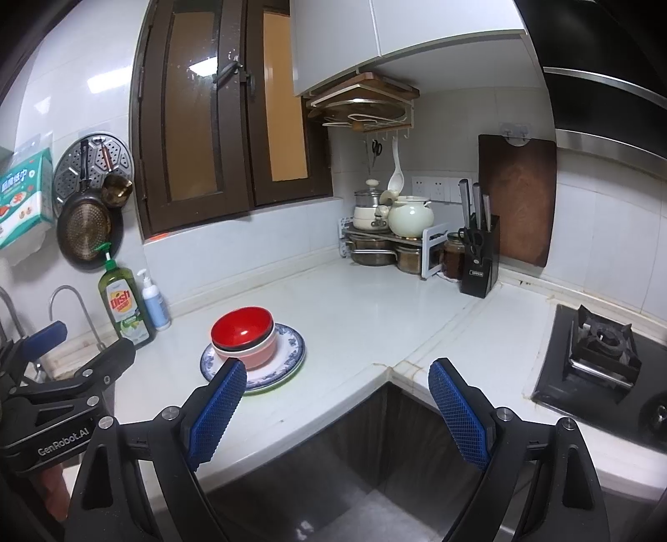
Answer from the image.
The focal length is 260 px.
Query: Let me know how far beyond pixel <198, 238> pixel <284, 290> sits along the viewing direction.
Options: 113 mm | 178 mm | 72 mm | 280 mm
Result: 113 mm
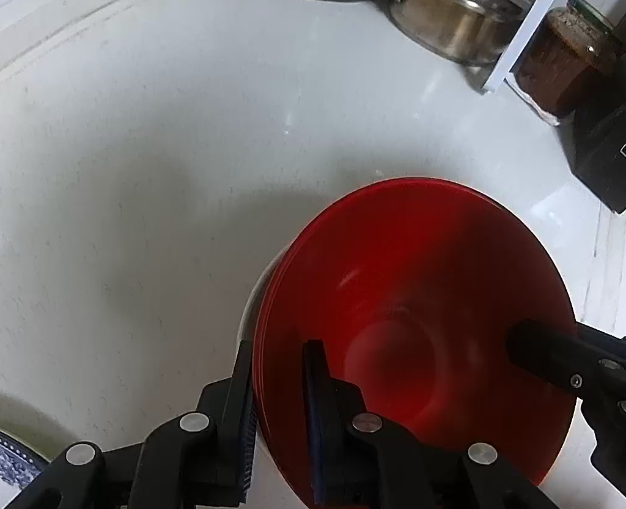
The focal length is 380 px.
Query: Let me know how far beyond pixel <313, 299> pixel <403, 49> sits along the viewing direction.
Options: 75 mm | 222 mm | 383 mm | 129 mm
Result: 222 mm
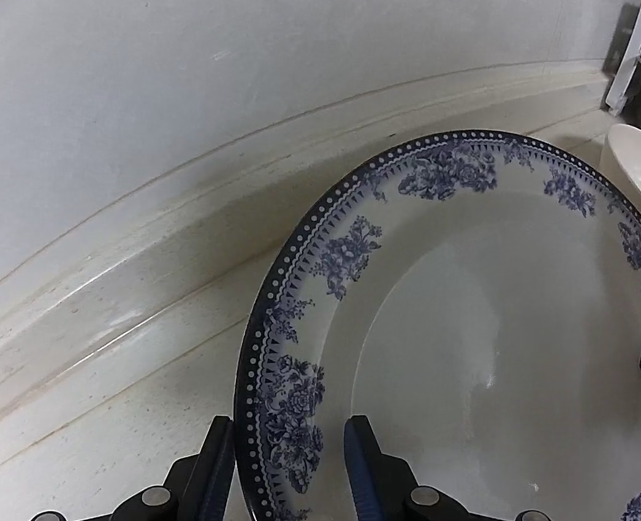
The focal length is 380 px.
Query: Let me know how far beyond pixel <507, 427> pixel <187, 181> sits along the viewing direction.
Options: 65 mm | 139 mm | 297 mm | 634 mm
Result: 65 mm
